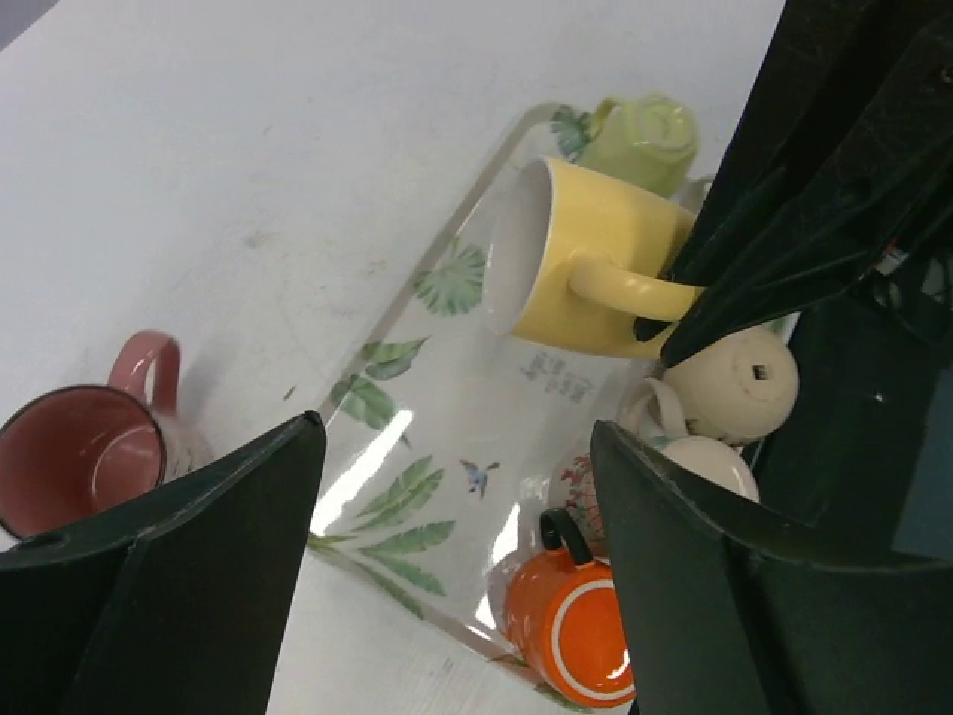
**Question:** Which direction, right or left, would you tug the pink mug at (87, 447) to get it nearer the middle of the image?
**Answer:** right

**Question:** If a robot asked for the rightmost of the yellow handle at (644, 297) and the pink mug at (87, 447) picked the yellow handle, did it make a mistake?
**Answer:** no

**Question:** Suppose the gripper picks items starting from the bottom of the frame and working up. Which of the pink mug at (87, 447) or the yellow handle does it pick second?
**Answer:** the yellow handle

**Question:** To put the yellow handle dead centre, is aiming the camera a bit more to the left the correct fix?
**Answer:** no

**Question:** Someone ordered these by distance from the lens, farthest first: the yellow handle, then the green mug at (644, 140). Is that wrong or correct?
**Answer:** wrong

